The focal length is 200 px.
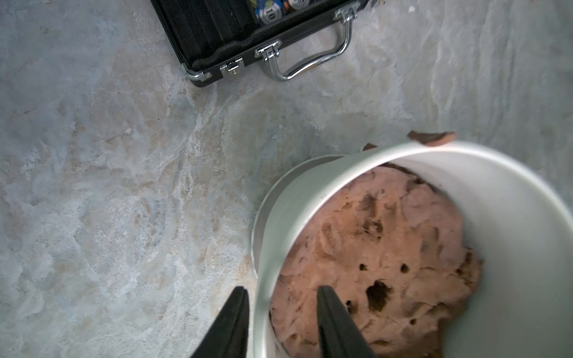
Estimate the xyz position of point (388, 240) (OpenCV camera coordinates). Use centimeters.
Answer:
(7.7, 4.0, 14.7)

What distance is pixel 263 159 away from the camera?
26.5 centimetres

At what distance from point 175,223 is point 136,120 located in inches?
5.19

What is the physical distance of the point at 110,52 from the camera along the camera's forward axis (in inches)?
9.81

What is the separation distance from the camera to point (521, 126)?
29.4 cm

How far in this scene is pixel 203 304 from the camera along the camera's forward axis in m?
0.267

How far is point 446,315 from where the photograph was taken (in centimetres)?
15.5

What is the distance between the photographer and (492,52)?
0.936ft

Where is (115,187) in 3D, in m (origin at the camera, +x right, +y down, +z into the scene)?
(-0.213, 0.007, 0.254)

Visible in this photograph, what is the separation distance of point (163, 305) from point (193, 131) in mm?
217

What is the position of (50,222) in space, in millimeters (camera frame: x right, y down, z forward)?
(-291, 48, 250)

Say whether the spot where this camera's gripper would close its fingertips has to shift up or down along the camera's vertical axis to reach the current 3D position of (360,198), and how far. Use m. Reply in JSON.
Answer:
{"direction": "up", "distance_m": 0.039}

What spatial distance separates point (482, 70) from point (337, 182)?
0.353 m

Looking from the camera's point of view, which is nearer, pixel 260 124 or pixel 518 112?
pixel 260 124

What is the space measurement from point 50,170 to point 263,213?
10.59 inches

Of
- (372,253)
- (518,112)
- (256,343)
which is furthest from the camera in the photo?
(518,112)

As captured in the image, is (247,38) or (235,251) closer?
(247,38)

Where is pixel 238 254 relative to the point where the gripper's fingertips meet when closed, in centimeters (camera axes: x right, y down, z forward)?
(-5.9, 4.1, 17.2)

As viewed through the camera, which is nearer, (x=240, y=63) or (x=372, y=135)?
(x=240, y=63)

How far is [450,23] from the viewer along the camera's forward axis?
0.912ft

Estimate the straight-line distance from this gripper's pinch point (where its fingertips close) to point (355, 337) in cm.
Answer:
3.9

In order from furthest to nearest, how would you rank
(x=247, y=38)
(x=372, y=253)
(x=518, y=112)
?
1. (x=518, y=112)
2. (x=247, y=38)
3. (x=372, y=253)

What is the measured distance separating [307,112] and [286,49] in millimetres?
80

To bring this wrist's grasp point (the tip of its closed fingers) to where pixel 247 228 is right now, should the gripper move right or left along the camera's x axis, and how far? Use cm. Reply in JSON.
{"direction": "left", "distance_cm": 4.7}

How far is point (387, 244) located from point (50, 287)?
39.4cm

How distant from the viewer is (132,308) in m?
0.261

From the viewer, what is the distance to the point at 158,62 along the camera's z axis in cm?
25.3
